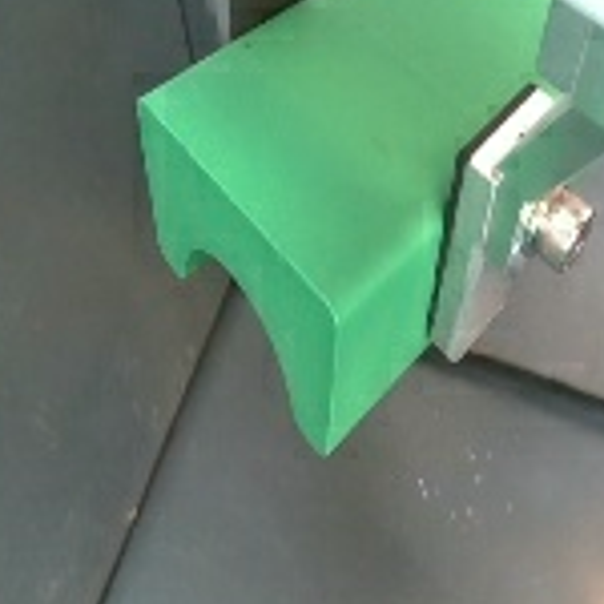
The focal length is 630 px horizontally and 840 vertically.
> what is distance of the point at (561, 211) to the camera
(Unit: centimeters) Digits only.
11.5
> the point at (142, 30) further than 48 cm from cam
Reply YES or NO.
NO
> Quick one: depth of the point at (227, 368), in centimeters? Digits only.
29.6
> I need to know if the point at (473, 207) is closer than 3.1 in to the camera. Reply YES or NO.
NO
